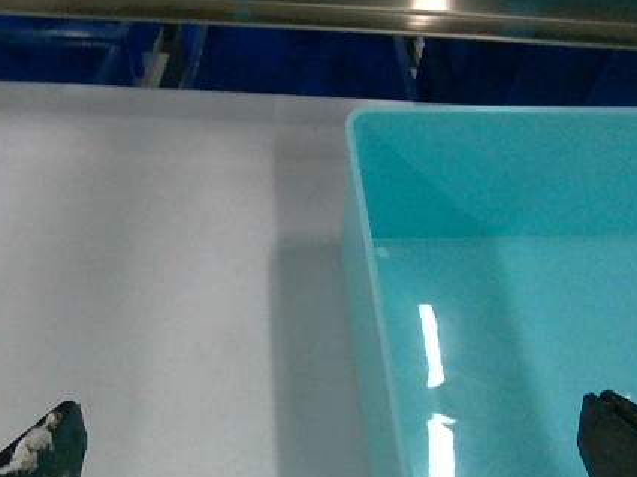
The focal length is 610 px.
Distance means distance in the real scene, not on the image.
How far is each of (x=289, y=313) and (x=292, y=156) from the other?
5.11 inches

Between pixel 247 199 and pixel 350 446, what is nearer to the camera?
pixel 350 446

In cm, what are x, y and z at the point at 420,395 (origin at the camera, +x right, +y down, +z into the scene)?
(5.4, 8.3, 31.7)

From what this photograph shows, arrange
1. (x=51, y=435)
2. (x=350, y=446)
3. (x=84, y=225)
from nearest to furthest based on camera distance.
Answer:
1. (x=51, y=435)
2. (x=350, y=446)
3. (x=84, y=225)

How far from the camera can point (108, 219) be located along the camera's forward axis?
0.378 metres

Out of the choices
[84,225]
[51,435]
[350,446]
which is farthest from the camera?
[84,225]

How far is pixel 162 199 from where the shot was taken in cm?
39.3

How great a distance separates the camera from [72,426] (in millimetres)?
91

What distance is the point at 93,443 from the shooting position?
28.6 centimetres

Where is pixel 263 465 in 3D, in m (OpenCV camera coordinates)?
(-0.027, 0.111, 0.287)

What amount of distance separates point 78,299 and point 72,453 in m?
0.266

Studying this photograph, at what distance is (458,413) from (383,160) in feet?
0.455

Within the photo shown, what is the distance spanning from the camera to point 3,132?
1.379 feet

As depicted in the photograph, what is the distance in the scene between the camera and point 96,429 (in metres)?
0.290

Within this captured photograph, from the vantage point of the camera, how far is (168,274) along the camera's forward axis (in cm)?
35.5

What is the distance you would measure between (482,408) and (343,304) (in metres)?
0.094

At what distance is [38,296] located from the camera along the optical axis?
1.106 ft

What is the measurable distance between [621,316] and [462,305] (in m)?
0.095

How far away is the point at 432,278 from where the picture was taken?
0.365 meters

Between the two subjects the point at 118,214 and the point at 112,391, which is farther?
the point at 118,214

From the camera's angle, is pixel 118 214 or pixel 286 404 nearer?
pixel 286 404

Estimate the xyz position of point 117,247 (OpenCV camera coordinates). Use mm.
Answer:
(-122, 6, 365)

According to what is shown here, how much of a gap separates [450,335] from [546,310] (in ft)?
0.207
